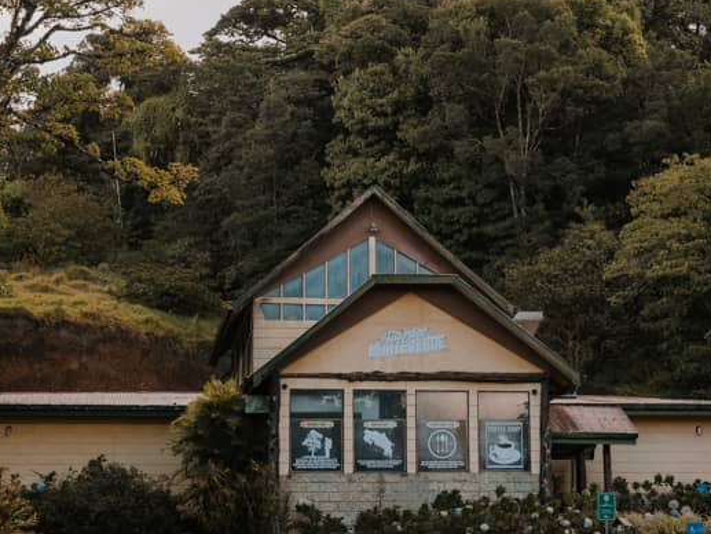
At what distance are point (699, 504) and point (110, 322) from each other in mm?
28487

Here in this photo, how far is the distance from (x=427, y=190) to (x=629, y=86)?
9901 millimetres

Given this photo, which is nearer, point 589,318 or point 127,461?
point 127,461

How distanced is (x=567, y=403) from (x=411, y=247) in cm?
592

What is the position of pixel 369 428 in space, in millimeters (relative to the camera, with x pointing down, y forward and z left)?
(3073, 25437, -262)

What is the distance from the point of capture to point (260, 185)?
62052 mm

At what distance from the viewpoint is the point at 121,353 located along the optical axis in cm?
5251

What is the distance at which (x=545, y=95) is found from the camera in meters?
55.1

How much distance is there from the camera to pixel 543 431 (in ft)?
84.4

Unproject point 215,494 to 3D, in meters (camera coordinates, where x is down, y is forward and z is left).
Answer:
(4.37, 25.75, 2.69)

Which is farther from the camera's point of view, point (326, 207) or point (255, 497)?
point (326, 207)

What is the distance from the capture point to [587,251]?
49.7m

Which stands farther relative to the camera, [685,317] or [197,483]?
[685,317]

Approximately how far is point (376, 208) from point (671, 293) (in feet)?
53.2

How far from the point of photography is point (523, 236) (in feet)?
180

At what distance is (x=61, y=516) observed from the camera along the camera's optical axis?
90.0ft

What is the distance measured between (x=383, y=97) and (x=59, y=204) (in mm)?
16619

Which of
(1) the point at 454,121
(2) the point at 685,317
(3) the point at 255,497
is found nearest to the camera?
(3) the point at 255,497

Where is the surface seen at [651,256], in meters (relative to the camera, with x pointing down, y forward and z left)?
(-0.36, 46.38, -10.30)

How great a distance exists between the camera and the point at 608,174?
5747 centimetres

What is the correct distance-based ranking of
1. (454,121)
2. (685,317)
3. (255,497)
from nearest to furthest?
1. (255,497)
2. (685,317)
3. (454,121)

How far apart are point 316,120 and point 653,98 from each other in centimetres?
1583

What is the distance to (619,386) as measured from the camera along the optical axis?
48.7 meters
